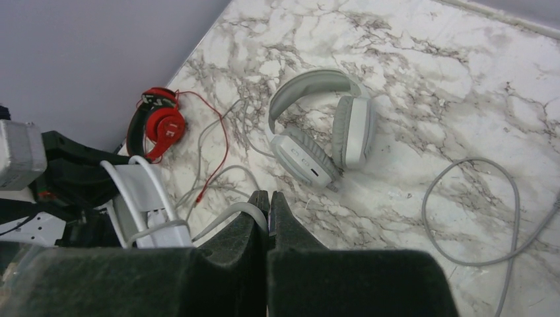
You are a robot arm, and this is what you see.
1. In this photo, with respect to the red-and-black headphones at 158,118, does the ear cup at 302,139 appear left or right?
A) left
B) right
B
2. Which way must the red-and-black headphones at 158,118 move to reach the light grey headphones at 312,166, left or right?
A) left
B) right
B
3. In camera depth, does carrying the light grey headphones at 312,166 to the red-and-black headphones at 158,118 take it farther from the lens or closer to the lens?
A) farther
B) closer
A
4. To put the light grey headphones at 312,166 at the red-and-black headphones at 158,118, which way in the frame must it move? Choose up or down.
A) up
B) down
A
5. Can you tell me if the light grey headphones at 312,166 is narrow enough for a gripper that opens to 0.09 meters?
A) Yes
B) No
B
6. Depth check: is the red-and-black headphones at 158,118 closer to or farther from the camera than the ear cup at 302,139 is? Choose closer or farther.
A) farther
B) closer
A
